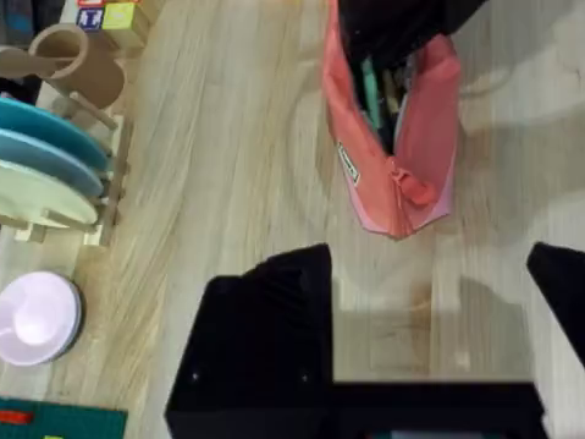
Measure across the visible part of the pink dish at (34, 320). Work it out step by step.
Real size: about 7.9 cm
Edge pixels: (36, 272), (36, 365)
Size in pixels = 365 - 272 = 93 px
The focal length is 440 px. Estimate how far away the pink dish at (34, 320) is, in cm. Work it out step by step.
Distance = focal length * real size / size in pixels = 440 * 7.9 / 93 = 37.4 cm
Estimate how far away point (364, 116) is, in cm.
31.3
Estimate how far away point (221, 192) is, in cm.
40.8
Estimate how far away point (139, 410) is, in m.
0.37
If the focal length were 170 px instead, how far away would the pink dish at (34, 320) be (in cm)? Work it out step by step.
Distance = focal length * real size / size in pixels = 170 * 7.9 / 93 = 14.4 cm
